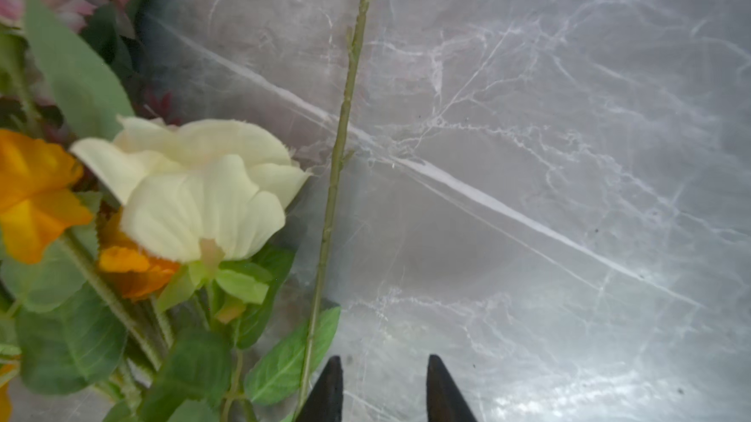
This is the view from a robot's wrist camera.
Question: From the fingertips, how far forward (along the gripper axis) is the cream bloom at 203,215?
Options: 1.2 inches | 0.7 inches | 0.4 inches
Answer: 1.2 inches

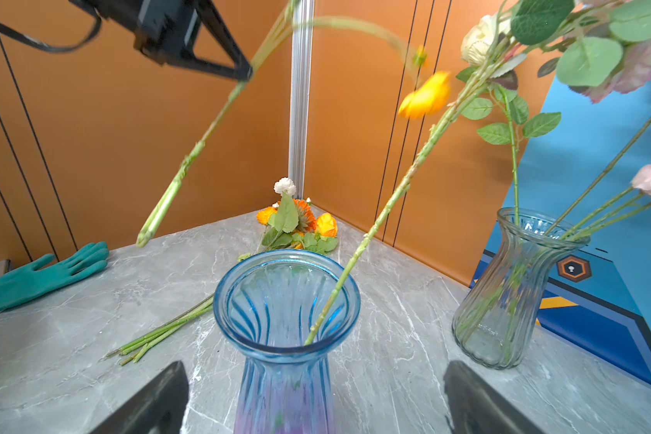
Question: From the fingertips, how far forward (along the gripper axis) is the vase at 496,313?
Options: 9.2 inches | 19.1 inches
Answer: 9.2 inches

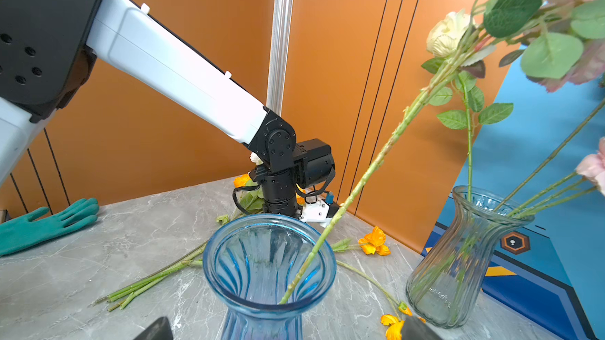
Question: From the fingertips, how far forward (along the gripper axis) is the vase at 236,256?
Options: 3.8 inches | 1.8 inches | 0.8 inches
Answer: 3.8 inches

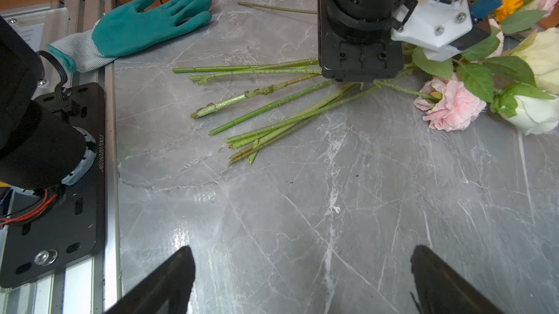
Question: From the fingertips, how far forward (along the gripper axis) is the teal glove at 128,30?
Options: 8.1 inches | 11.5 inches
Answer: 11.5 inches

